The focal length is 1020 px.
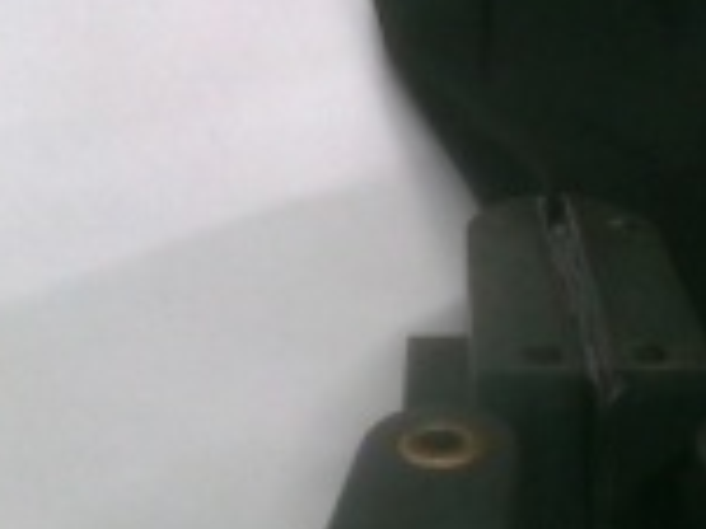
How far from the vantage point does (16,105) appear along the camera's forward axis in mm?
116

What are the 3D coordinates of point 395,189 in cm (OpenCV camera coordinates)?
(0.5, -0.9, 12.3)

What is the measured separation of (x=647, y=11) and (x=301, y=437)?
0.072m

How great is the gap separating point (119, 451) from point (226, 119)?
4.0cm

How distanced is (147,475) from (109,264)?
0.023 metres

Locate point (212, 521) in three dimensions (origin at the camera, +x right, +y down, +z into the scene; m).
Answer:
(-0.014, 0.026, 0.106)

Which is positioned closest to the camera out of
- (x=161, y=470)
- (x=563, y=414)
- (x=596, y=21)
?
(x=563, y=414)

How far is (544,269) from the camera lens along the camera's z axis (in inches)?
3.58

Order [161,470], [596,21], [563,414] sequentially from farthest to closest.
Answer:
[596,21] → [161,470] → [563,414]

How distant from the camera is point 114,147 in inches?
4.61

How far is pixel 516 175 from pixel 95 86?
1.95 inches

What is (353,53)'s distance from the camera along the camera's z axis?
12.7 centimetres

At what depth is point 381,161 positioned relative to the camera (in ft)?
0.406

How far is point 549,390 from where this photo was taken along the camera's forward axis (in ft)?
0.253

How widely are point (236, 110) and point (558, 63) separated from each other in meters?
0.039

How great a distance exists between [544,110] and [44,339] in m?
0.060

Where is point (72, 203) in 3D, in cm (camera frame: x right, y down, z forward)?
(-3.0, -0.7, 11.4)

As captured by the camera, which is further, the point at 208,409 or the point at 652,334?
the point at 208,409

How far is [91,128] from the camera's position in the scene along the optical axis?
0.117 metres

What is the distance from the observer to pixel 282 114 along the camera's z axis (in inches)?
4.85

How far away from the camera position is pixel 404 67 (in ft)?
0.382

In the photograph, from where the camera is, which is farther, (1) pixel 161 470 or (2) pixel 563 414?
(1) pixel 161 470

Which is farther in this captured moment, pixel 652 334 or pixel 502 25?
pixel 502 25
